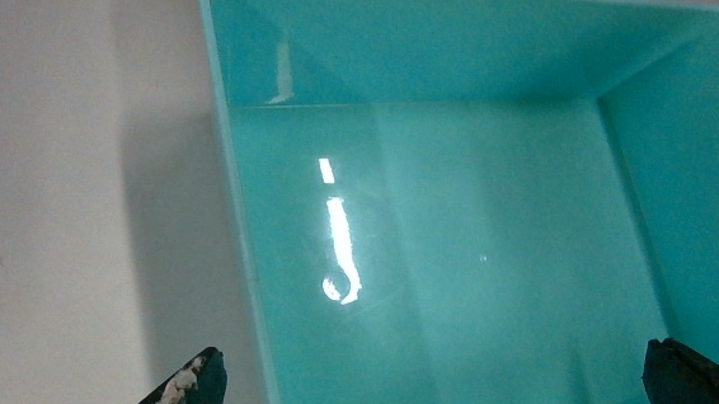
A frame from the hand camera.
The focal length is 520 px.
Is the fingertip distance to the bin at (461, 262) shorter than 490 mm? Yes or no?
yes
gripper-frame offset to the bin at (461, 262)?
right by 32 mm, down by 97 mm, forward by 190 mm
